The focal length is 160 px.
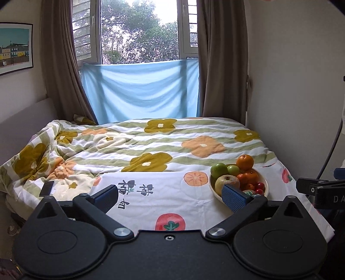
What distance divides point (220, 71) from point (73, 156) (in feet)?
4.825

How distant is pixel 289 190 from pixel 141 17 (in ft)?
6.120

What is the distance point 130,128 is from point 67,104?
2.982 feet

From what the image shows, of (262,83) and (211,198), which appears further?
(262,83)

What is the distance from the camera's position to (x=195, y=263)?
0.046m

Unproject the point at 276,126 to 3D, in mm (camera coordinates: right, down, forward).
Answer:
(846, -186, 1065)

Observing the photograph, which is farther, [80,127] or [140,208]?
[80,127]

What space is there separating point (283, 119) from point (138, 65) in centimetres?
143.8

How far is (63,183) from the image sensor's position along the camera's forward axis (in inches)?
30.65

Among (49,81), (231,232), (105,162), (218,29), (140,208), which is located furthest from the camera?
(49,81)

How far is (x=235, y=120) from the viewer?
58.06 inches

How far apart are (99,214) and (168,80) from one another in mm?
1695

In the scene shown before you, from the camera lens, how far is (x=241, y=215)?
0.241ft

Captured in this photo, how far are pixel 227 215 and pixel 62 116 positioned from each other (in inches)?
74.52

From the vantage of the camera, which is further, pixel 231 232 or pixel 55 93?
pixel 55 93

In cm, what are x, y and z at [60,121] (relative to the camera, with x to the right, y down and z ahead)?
(-108.7, -28.4, 131.5)

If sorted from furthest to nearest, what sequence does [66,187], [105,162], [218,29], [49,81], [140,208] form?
[49,81]
[218,29]
[105,162]
[66,187]
[140,208]

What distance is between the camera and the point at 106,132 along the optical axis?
125.9 cm

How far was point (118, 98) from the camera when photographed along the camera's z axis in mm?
1642

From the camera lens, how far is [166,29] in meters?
1.334

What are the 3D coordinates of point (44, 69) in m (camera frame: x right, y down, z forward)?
(-1.372, -0.886, 1.182)

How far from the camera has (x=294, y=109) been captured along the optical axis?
81.8 centimetres

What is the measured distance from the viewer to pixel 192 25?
129.2 centimetres
